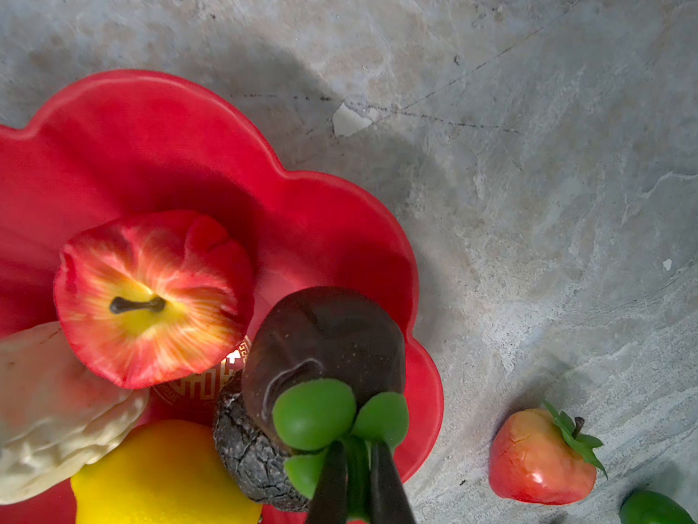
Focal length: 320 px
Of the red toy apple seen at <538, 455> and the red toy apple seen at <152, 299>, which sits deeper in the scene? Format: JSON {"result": "red toy apple seen at <538, 455>"}
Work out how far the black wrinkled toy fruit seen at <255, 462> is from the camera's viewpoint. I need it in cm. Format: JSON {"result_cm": 14.5}
